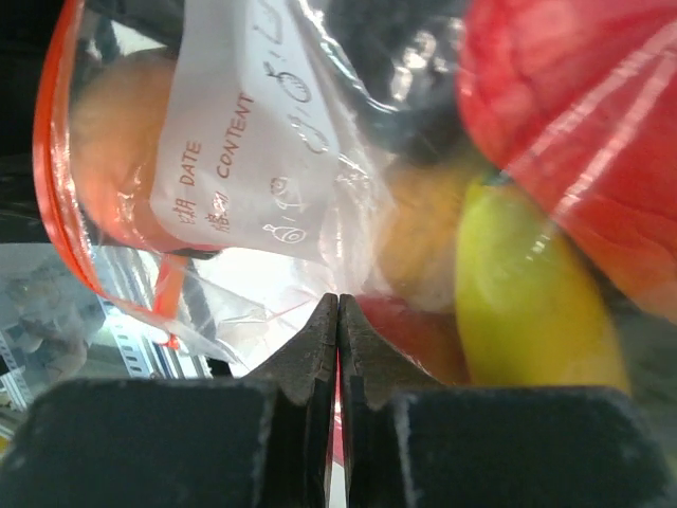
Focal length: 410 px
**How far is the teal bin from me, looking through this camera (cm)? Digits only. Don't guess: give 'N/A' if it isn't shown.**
N/A

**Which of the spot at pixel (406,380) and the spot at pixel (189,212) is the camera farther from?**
spot at pixel (189,212)

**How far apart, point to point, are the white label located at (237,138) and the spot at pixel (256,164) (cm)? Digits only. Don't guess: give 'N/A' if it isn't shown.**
1.0

